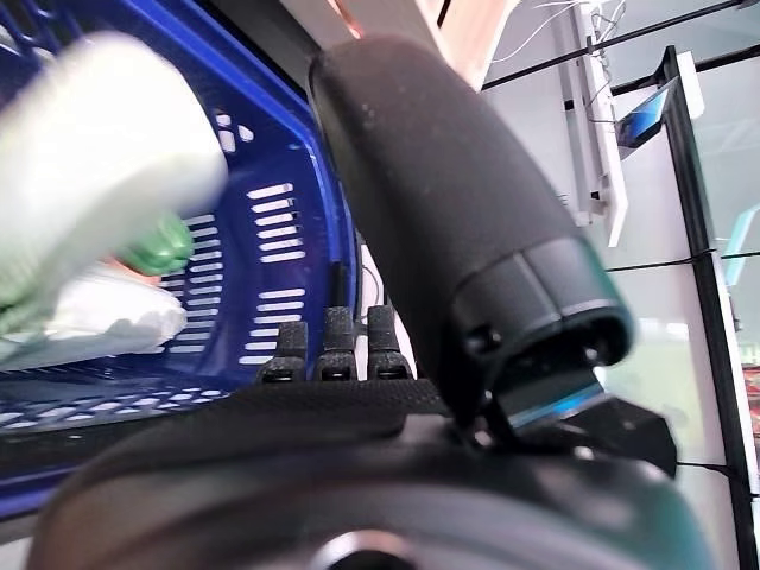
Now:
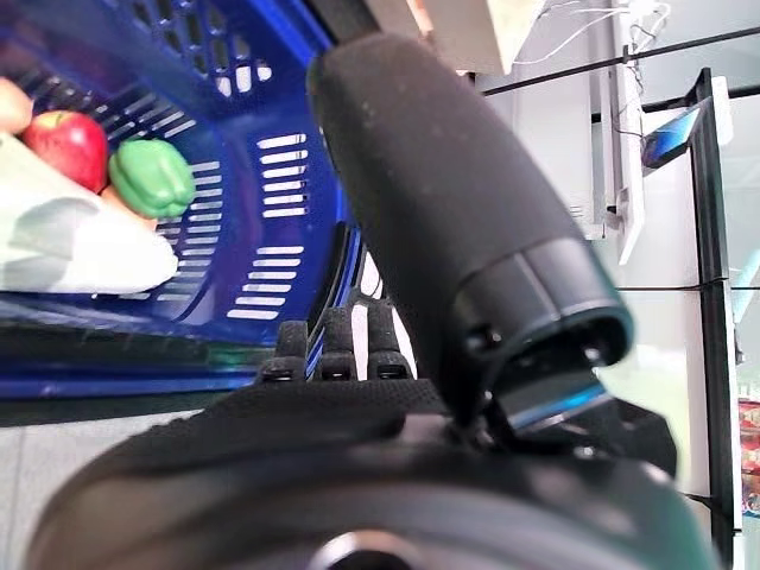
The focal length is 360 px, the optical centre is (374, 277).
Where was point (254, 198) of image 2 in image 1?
[251, 246]
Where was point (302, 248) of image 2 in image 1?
[302, 291]
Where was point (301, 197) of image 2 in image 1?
[296, 241]
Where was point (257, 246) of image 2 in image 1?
[259, 291]
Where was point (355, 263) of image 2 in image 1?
[354, 298]
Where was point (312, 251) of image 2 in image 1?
[313, 292]
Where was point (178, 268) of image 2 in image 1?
[188, 319]
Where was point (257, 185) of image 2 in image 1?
[252, 233]
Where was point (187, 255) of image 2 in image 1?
[194, 306]
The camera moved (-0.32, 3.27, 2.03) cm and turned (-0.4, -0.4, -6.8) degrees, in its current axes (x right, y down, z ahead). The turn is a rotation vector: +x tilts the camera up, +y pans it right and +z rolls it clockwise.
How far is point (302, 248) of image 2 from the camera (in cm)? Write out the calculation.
Same point in image 1: (302, 291)
Lens distortion: small
Without the rotation = (302, 291) rotated by (0.4, 0.4, 6.8) degrees = (304, 280)
Shift in y = 280 − 248 = 32 px
Pixels from centre = 280 − 277 = 3 px
Depth = (focal length × move down − pixels from centre × move ahead) ÷ shift = (360 × 3.27 − 3 × 2.03) ÷ 32 = (1177.2 − 6.09) ÷ 32 = 1171.11 ÷ 32 = 36.6 cm
